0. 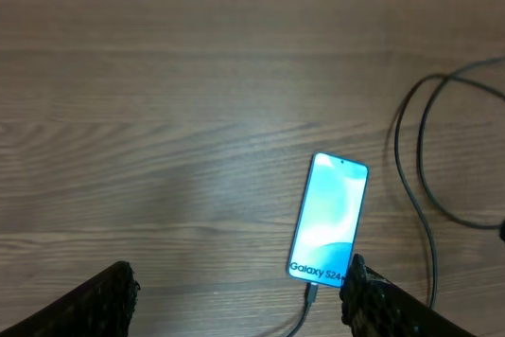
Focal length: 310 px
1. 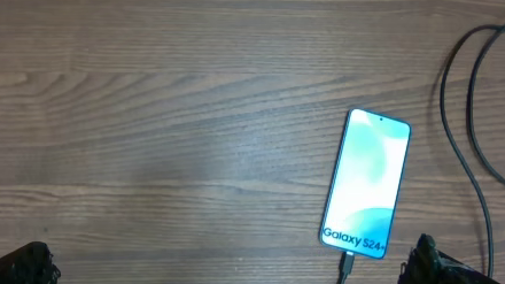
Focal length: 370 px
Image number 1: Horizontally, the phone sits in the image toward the right.
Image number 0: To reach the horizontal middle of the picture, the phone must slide left.
